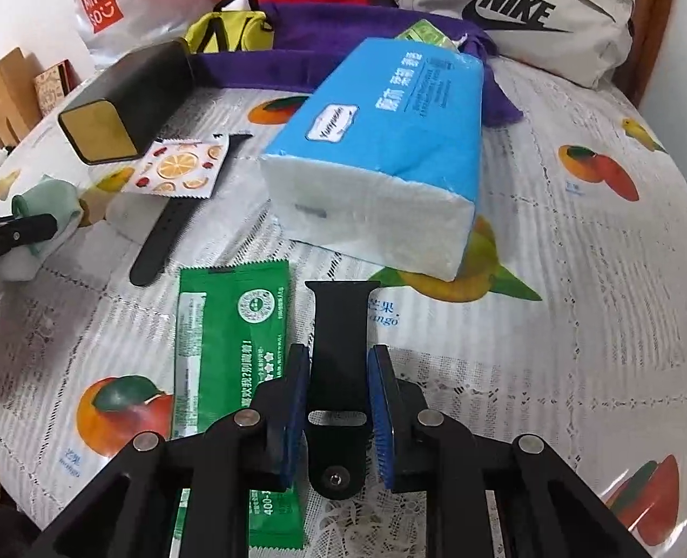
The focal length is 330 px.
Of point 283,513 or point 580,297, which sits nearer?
point 283,513

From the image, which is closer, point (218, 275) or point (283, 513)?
point (283, 513)

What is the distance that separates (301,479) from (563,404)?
116mm

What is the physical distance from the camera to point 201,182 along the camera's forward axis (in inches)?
7.34

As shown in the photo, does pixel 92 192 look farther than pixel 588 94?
No

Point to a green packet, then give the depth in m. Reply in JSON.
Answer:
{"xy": [229, 350], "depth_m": 0.134}

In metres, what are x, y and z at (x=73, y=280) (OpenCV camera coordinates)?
(-0.170, 0.002, 0.159)

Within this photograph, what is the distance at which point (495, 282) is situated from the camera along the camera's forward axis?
15.2cm

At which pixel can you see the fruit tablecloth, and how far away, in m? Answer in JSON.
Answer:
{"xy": [601, 281], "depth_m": 0.149}

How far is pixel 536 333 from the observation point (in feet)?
0.447

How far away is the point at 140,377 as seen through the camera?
0.426 feet

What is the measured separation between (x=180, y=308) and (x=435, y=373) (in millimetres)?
120

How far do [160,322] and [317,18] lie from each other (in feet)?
1.407

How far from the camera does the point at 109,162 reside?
0.223m

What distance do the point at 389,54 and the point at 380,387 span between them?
18.4cm

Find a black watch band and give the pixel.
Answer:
[340, 361]

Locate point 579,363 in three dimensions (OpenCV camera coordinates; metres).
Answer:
(0.113, 0.041, 0.126)

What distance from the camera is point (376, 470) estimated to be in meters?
0.111

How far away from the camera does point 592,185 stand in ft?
0.624

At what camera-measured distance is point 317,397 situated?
12.0 cm
